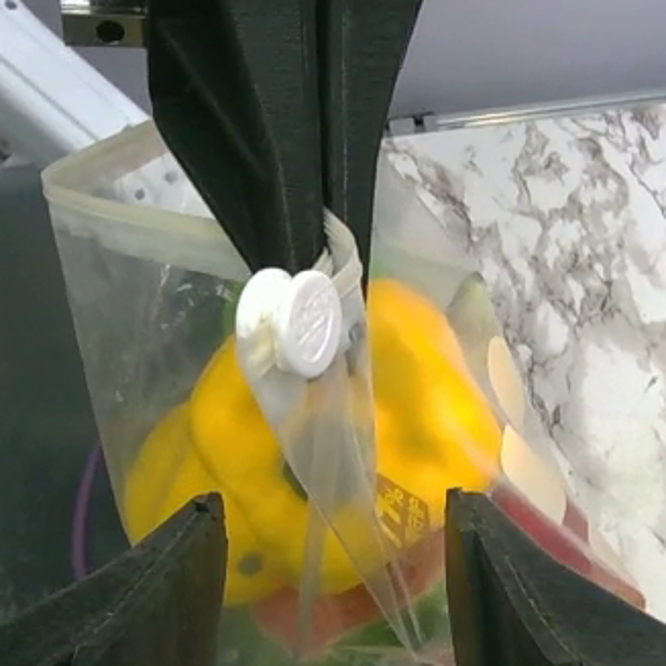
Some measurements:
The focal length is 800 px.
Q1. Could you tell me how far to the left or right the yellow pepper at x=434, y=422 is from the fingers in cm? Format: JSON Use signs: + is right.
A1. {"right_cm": 2.1}

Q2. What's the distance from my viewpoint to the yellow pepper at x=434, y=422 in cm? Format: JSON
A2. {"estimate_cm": 18.4}

